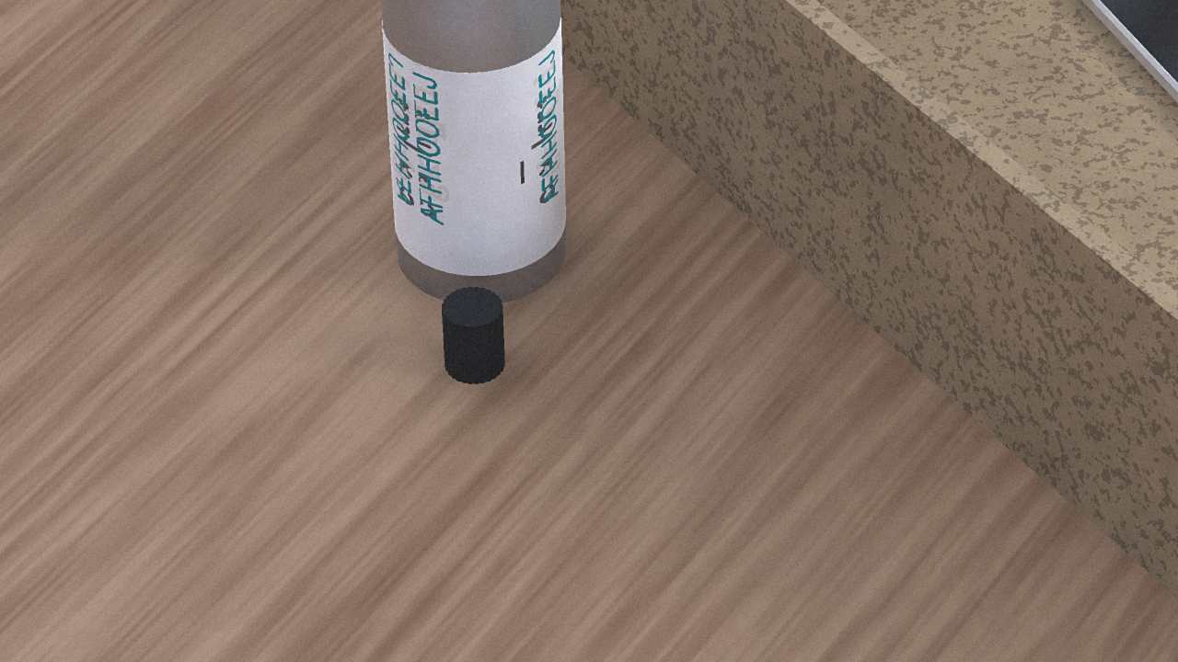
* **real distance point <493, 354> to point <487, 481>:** 0.06m.
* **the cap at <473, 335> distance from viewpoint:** 1.45m.
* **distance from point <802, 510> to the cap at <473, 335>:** 0.14m.
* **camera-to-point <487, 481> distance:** 1.43m.
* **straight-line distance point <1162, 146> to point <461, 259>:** 0.29m.
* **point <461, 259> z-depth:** 1.48m.
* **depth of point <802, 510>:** 1.41m.
